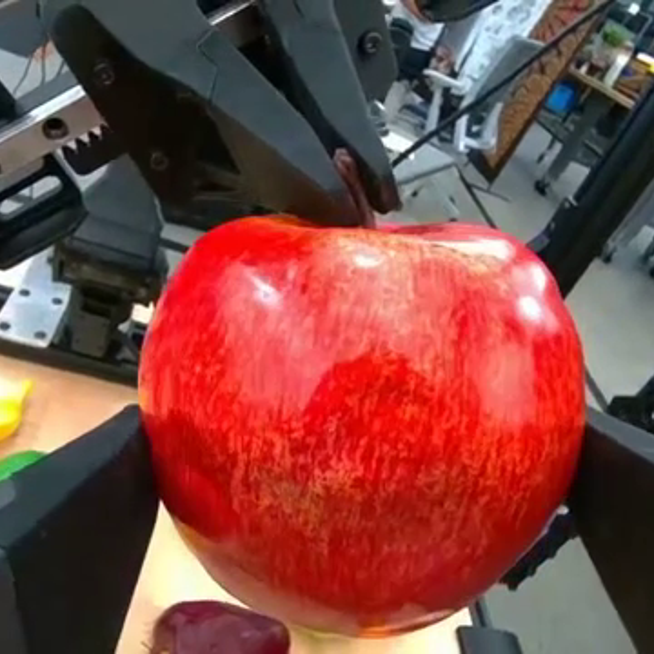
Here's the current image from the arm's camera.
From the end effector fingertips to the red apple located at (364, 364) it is 4 cm.
